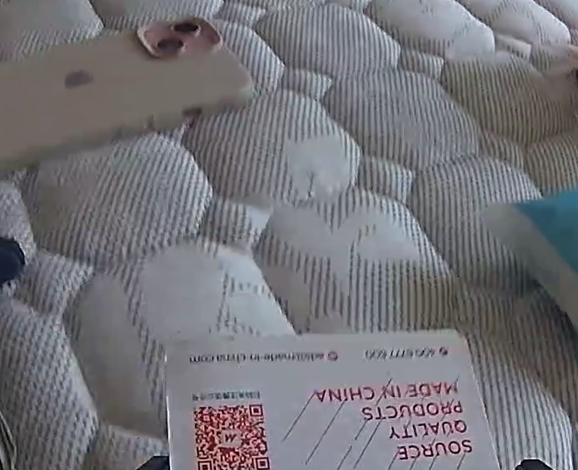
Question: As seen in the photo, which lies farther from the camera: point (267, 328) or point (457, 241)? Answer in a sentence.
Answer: Between point (267, 328) and point (457, 241), the one lying at greater depth is point (457, 241).

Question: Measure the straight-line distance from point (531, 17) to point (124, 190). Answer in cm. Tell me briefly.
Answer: The distance separating point (531, 17) and point (124, 190) is roughly 29.5 cm.

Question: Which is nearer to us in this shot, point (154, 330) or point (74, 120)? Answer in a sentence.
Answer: Between point (154, 330) and point (74, 120), the lens is nearest to point (154, 330).

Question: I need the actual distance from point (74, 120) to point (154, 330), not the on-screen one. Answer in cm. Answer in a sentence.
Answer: Taking depth into account, point (74, 120) and point (154, 330) are 10.7 cm apart.

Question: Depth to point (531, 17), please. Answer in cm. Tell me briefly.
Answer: The camera's distance to point (531, 17) comes out to 39.5 cm.

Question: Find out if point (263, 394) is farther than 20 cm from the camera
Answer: No

